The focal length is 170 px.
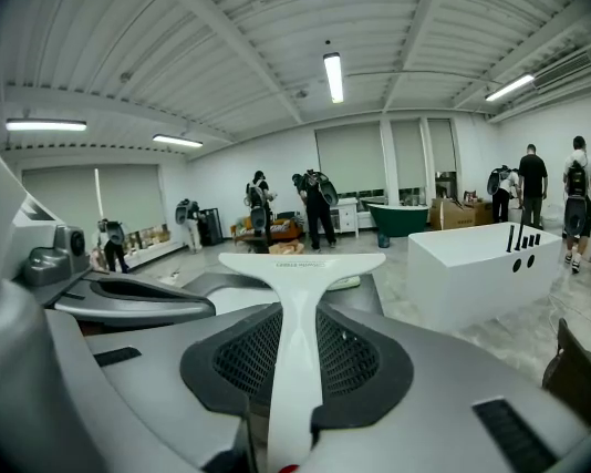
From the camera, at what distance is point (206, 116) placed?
8.383ft

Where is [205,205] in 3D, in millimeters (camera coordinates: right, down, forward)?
(-2800, -931, 4751)

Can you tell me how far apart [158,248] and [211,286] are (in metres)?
4.457

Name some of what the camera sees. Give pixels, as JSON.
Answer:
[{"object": "squeegee", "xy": [298, 274]}]

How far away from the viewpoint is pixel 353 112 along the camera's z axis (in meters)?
2.906

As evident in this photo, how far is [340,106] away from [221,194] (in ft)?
12.529

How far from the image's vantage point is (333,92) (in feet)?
6.282

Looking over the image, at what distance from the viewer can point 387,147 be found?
3149 mm

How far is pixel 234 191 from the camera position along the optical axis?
437.9cm

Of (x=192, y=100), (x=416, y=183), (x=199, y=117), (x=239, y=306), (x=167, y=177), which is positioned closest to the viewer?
(x=239, y=306)

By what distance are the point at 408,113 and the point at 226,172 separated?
16.005ft

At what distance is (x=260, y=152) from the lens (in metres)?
3.910

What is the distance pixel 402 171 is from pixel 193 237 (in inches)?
210.57

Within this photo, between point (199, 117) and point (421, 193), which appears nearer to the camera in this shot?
point (199, 117)

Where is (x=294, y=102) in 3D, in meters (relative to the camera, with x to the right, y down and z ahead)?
(-0.016, -2.555, 2.630)

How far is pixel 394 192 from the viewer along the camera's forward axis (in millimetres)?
3382

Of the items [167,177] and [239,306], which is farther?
[167,177]

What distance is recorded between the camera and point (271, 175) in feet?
13.144
